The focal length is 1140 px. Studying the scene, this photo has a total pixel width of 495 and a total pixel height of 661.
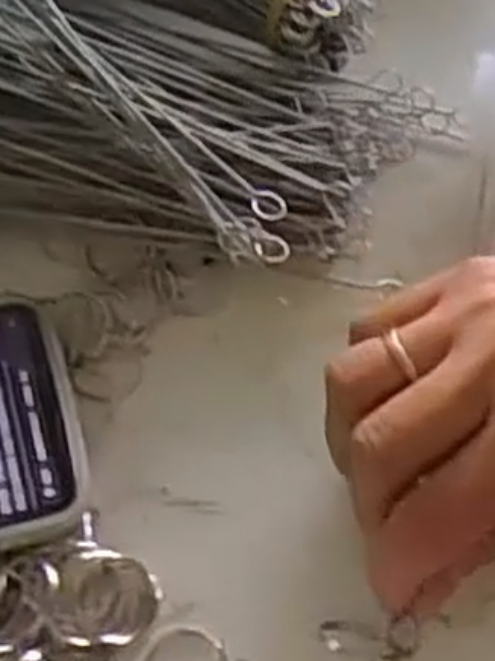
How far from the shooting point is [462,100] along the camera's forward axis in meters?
0.38

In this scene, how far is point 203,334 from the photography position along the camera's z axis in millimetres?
377

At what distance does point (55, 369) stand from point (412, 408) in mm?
122

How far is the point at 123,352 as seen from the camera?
37.3 centimetres

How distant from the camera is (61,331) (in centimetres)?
37.4

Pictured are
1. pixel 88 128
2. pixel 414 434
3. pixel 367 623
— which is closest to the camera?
pixel 414 434

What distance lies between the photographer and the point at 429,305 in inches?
12.54

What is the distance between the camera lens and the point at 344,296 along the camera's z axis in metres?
0.37

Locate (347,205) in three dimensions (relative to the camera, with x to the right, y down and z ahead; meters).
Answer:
(0.032, -0.040, 0.363)

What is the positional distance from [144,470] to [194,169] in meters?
0.10

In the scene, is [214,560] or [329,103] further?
[329,103]

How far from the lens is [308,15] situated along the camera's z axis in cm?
38.1

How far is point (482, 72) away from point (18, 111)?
153mm

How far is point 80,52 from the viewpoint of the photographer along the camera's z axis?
0.37 meters

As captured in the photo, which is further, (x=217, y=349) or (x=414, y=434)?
(x=217, y=349)

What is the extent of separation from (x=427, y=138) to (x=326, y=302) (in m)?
0.07

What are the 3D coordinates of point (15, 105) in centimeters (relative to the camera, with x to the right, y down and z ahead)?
(-7.4, -7.2, 36.9)

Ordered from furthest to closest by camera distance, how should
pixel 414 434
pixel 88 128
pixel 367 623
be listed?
1. pixel 88 128
2. pixel 367 623
3. pixel 414 434

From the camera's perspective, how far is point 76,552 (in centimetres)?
33.8

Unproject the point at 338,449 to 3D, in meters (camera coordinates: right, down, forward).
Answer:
(0.025, 0.033, 0.318)

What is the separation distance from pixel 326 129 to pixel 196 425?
0.345ft

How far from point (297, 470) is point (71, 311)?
0.09 metres
